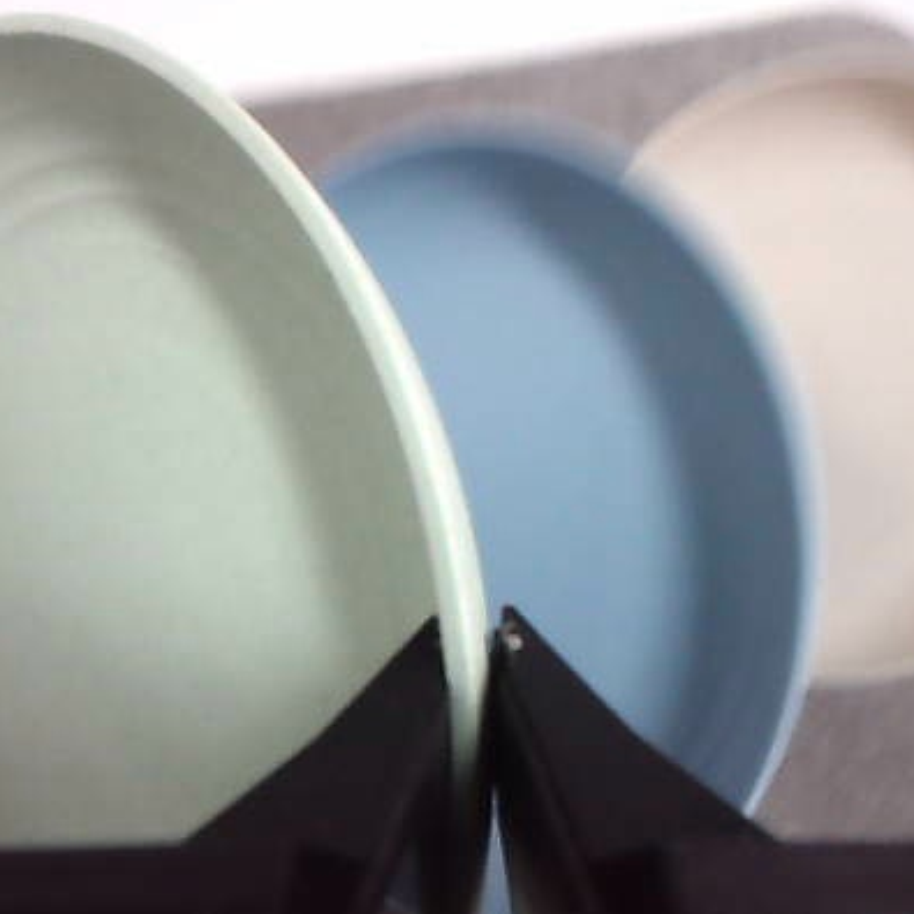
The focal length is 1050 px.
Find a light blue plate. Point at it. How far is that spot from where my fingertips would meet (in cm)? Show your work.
Where the fingertips would meet: pixel (474, 644), depth: about 13.3 cm
Light blue plate: pixel (600, 366), depth: about 24.9 cm
Forward = object depth - fingertip depth = 24.9 - 13.3 = 11.6 cm
Right of the fingertips: about 3.0 cm
Down from the fingertips: about -4.2 cm
Straight-line distance = sqrt(forward^2 + right^2 + down^2) = sqrt(11.6^2 + 3.0^2 + (-4.2)^2) = 12.7 cm
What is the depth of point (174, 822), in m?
0.169
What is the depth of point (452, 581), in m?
0.109
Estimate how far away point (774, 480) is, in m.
0.214
